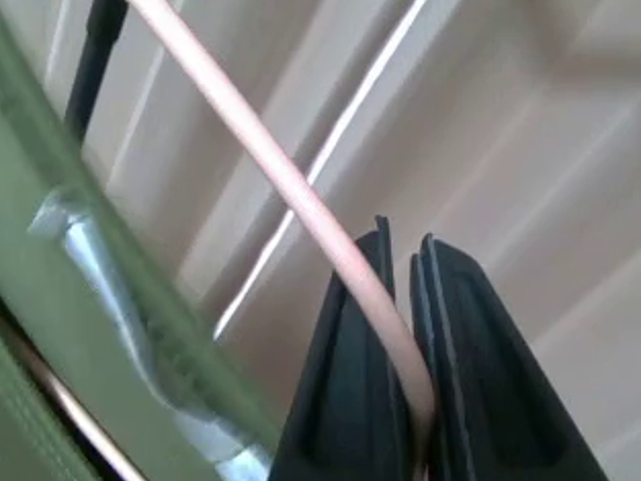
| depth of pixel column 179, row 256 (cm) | 83 |
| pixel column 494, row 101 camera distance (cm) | 53 |
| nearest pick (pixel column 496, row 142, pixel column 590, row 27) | pixel column 590, row 27 |
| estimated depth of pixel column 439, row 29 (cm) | 53 |
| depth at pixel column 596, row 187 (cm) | 50 |
